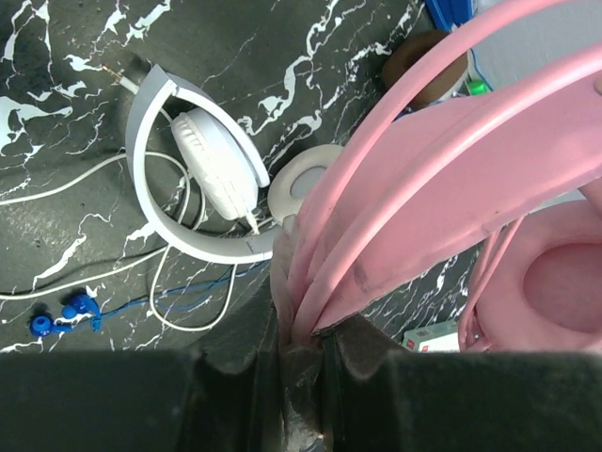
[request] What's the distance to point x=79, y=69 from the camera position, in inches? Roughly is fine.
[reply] 11 in
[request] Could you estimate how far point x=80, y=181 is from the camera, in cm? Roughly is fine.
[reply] 31 cm
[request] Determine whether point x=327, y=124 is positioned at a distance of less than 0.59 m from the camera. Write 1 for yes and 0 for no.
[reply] 1
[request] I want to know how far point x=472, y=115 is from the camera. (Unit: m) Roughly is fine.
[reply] 0.08 m
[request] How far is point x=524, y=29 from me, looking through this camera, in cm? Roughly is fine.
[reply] 40 cm
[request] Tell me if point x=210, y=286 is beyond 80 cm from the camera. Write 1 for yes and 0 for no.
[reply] 0
